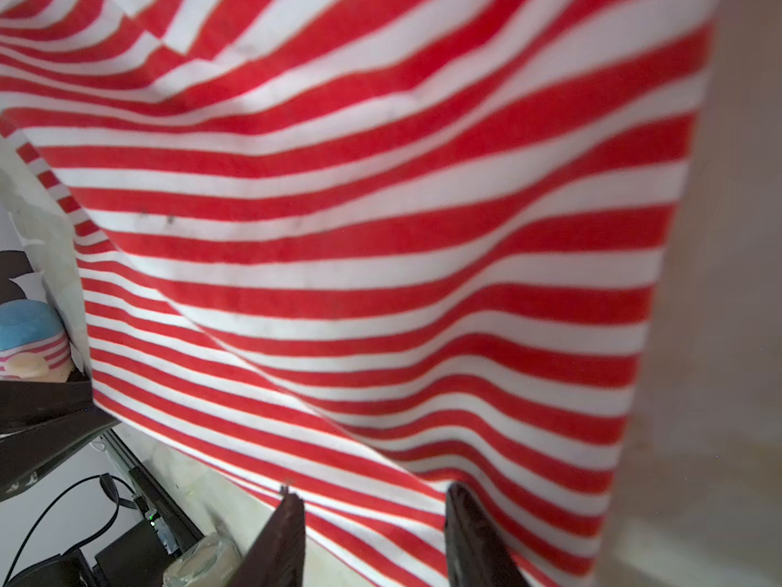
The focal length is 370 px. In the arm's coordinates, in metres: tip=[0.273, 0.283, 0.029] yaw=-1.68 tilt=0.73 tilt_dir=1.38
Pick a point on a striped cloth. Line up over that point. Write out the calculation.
Striped cloth: at (242, 119)
Spot straight below the gripper: (403, 475)
Offset right in the picture ≈ -0.034 m
Offset up in the picture ≈ 0.085 m
Picture right, in the arm's axes = (cos(yaw), sin(yaw)) = (cos(-1.68), sin(-1.68)) = (-0.109, -0.994)
Picture up, in the arm's axes = (-sin(yaw), cos(yaw)) = (0.994, -0.109)
Move = offset right * picture right + offset up * picture up = -0.034 * (-0.109, -0.994) + 0.085 * (0.994, -0.109) = (0.088, 0.025) m
Goal = tip + move = (0.273, 0.283) + (0.088, 0.025) = (0.361, 0.308) m
Length of the move = sqrt(0.088^2 + 0.025^2) = 0.091 m
Lined up before moving (within 0.02 m)? 0.091 >= 0.02, so no
